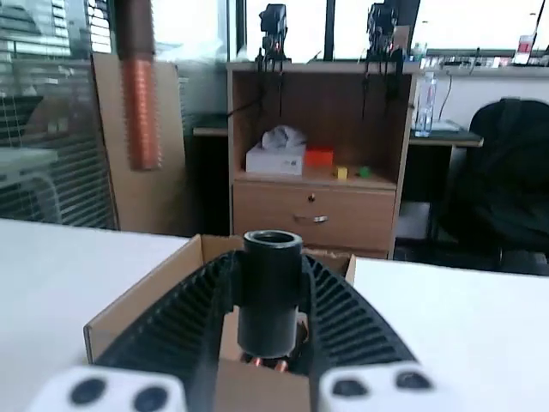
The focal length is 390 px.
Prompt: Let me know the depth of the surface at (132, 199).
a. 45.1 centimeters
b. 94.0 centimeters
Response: b

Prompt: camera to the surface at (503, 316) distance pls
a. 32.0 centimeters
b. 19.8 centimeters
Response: a

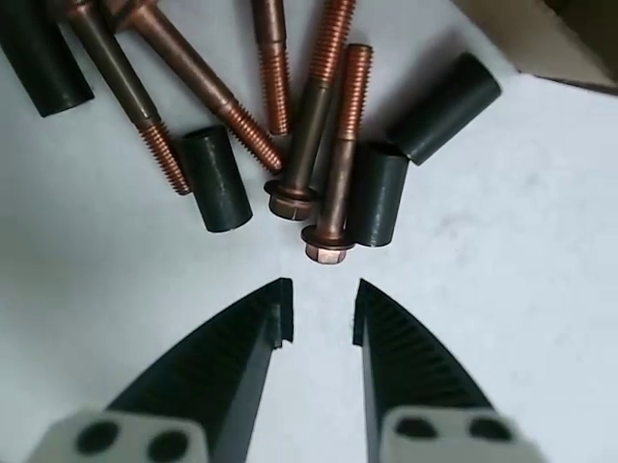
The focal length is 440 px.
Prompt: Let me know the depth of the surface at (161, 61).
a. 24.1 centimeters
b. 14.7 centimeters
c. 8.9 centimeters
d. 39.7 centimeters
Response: b

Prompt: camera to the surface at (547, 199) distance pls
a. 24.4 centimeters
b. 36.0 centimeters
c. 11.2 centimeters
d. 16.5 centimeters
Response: d

